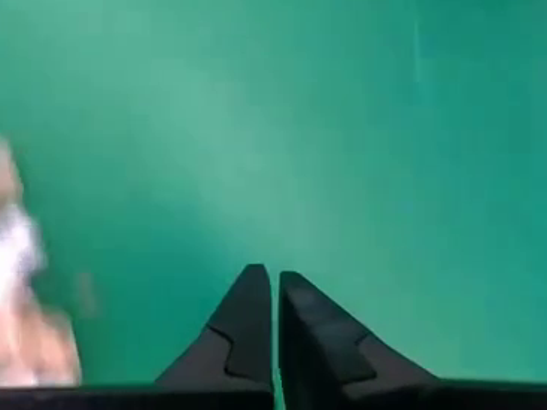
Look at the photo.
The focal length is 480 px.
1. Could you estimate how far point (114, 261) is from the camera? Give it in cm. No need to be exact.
14 cm
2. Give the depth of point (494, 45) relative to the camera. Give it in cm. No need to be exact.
17 cm
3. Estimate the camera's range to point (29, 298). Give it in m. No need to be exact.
0.14 m
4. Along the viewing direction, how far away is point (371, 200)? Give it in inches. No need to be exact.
6 in
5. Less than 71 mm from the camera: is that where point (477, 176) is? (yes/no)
no
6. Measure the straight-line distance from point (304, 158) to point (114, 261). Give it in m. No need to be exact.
0.07 m
